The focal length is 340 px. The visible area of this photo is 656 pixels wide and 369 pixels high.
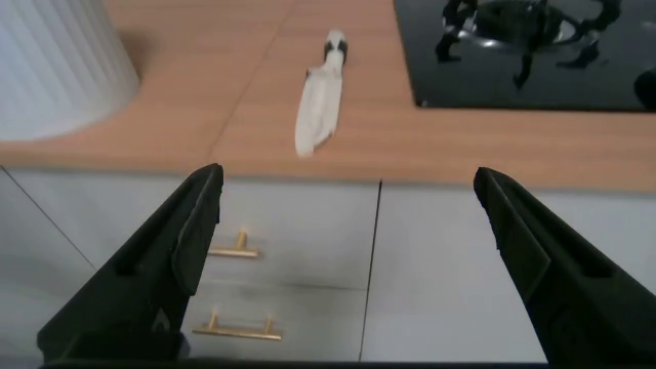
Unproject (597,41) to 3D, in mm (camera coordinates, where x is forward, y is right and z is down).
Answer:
(419, 342, -180)

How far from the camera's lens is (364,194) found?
356 millimetres

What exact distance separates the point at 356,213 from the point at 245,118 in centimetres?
16.1

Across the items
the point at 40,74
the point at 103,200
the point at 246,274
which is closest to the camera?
the point at 40,74

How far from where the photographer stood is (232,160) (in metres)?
0.316

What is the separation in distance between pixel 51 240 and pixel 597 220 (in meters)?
0.700

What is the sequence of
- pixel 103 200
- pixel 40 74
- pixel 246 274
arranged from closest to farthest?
pixel 40 74 → pixel 103 200 → pixel 246 274

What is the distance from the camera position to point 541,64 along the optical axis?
1.286 ft

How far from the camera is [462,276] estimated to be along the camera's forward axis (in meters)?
0.484

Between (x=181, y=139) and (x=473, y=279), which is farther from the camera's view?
(x=473, y=279)

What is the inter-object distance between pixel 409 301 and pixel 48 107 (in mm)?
548

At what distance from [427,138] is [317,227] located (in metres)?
0.169

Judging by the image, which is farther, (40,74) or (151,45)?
(151,45)

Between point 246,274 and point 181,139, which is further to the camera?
point 246,274

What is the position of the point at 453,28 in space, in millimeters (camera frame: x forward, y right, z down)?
(447, 171, -209)

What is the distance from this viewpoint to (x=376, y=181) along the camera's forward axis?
0.340 metres

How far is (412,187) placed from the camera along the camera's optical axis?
0.343 meters

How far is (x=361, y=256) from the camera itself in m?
0.459

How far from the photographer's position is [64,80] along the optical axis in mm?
307

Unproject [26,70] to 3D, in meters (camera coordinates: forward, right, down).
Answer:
(0.287, -0.260, -0.098)

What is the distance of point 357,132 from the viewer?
330 millimetres

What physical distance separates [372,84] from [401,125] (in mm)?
71

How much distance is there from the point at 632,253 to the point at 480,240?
18.7 centimetres
